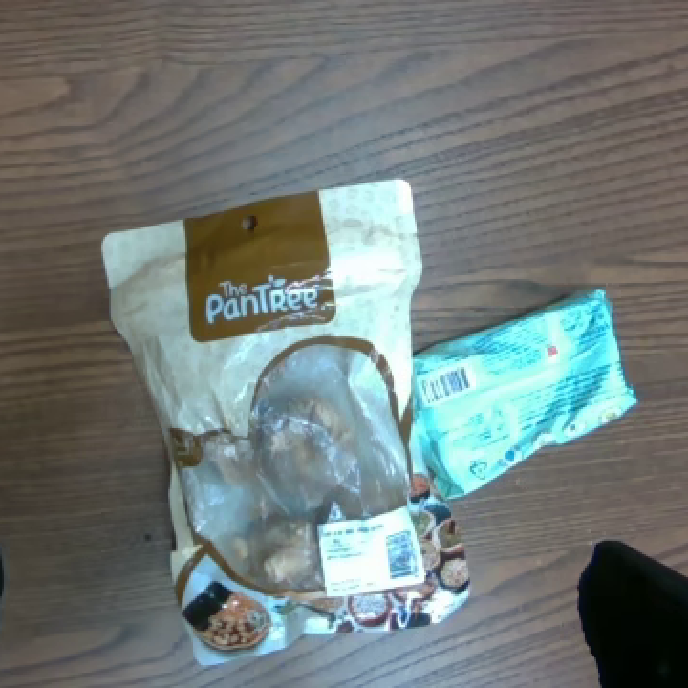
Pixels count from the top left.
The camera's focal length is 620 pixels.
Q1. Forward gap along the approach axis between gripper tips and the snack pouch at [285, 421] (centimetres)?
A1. 18.3 centimetres

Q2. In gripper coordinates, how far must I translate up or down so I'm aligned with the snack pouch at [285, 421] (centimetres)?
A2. 9.3 centimetres down

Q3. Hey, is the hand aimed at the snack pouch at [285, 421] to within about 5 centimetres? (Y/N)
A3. N

